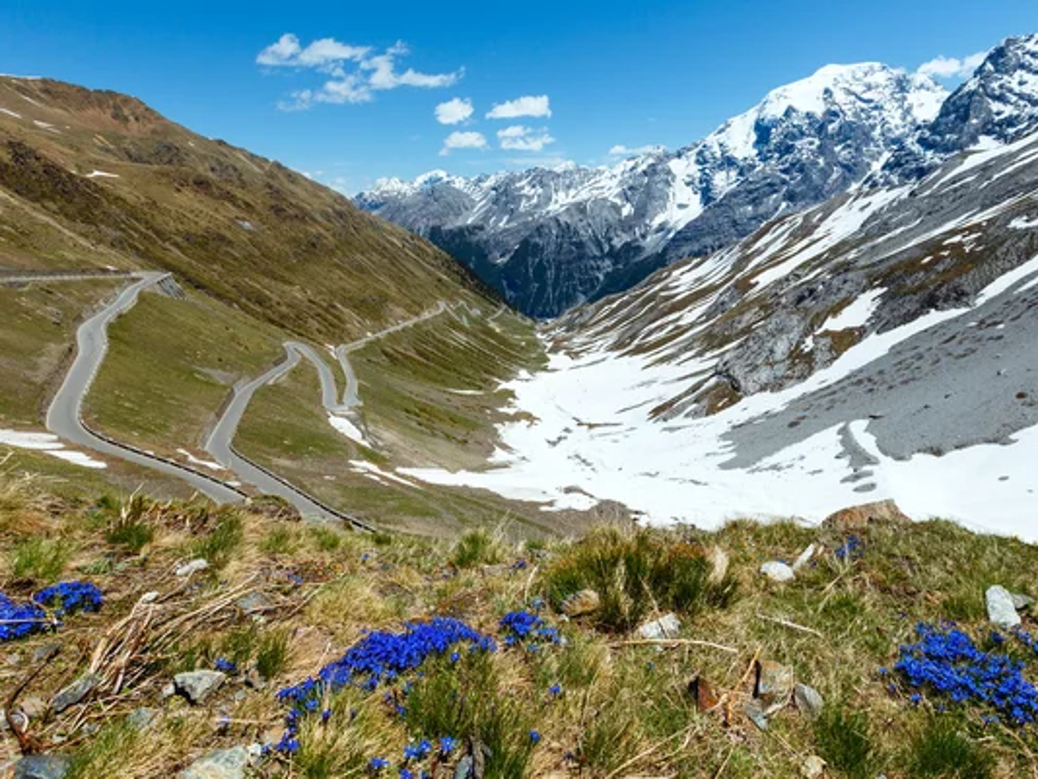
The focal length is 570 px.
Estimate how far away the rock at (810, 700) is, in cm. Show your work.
Opposite edges: (793, 689), (823, 710)
Real span: about 30.8 cm
Span in the image = sqrt((823 - 793)^2 + (710 - 689)^2) = 37 px
Distance from the camera = focal length * real span / span in the image = 570 * 30.8 / 37 = 474.5 cm
